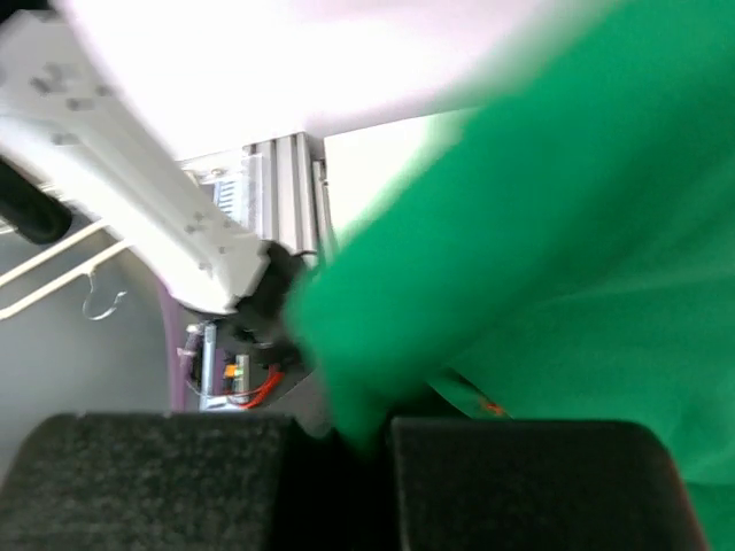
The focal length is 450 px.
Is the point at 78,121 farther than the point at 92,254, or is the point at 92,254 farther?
the point at 92,254

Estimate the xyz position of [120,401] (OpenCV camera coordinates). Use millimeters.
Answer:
(-265, 129, 466)

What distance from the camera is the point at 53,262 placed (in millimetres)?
587

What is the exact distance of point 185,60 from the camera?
20.78 inches

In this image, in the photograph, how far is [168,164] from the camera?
0.906ft

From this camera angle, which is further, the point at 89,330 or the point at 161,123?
the point at 161,123

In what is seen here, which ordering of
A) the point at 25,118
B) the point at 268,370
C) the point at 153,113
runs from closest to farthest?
the point at 25,118, the point at 268,370, the point at 153,113

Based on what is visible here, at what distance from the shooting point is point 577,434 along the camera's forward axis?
0.033 meters

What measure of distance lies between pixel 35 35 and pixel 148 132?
6.8 cm

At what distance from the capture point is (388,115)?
638 millimetres

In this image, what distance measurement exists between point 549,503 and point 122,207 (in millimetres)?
289

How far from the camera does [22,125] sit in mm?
210

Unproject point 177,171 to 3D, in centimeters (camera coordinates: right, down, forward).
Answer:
(-12.4, -6.8, 28.4)

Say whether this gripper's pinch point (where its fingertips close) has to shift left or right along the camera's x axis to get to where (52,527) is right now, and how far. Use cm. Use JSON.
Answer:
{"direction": "left", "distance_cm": 2.0}

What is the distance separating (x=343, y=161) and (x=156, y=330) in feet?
1.008

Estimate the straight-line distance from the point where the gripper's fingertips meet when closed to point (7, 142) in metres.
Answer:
0.212

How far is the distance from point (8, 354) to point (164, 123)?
1.120 ft

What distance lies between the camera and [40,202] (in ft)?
1.891

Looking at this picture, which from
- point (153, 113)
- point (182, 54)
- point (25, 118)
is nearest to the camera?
point (25, 118)

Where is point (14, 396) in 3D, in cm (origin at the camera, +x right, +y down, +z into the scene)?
(-39.7, 13.1, 49.2)

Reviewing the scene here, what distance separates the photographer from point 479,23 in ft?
1.759

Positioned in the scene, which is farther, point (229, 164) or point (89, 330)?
point (229, 164)

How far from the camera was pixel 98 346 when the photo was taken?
1.664 feet

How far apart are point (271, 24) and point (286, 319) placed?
0.347m

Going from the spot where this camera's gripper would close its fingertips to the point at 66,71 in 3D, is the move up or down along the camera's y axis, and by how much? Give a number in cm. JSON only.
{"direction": "up", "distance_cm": 11.7}

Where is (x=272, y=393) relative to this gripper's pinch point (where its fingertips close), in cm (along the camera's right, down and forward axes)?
(-9.7, 9.6, 29.0)

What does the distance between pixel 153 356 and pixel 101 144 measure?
0.311 m
